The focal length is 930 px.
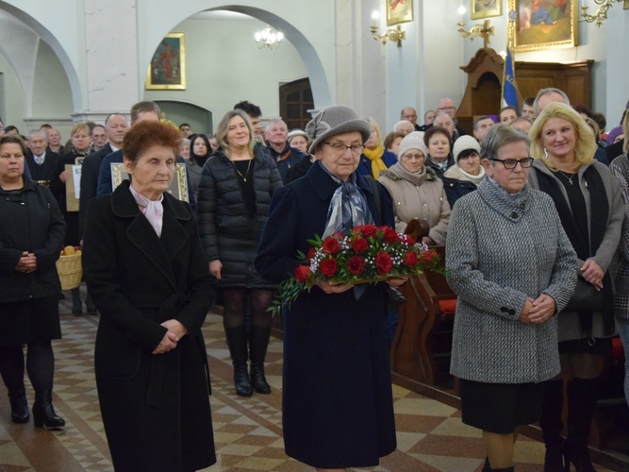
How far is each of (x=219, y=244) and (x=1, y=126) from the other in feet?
9.17

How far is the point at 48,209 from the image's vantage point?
535 cm

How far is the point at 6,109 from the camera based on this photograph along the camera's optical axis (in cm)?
2082

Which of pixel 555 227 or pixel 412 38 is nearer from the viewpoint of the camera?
pixel 555 227

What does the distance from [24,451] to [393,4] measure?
11.4m

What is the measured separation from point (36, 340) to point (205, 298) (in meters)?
2.03

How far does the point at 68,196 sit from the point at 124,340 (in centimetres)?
584

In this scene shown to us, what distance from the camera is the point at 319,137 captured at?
11.5 feet

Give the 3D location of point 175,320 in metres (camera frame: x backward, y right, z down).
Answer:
(-3.44, -0.51, 0.31)

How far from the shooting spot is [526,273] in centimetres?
363

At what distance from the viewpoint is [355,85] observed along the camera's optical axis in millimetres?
15649

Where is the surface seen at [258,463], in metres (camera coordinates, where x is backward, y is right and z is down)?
(-4.63, -0.28, 1.13)

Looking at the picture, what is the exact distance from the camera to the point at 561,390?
164 inches

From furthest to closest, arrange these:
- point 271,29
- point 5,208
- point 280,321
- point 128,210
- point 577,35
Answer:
1. point 271,29
2. point 577,35
3. point 280,321
4. point 5,208
5. point 128,210

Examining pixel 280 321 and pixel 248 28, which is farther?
pixel 248 28

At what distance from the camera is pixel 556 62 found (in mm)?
13333

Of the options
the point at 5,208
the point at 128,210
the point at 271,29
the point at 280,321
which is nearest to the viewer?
the point at 128,210

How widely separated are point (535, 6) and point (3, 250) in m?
10.5

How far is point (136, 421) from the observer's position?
3.35m

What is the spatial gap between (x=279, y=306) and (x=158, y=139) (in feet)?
2.54

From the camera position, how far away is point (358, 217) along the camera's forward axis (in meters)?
3.55

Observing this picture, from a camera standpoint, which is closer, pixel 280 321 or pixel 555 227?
pixel 555 227

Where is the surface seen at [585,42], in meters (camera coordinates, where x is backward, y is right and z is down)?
(-13.10, 3.80, -2.72)
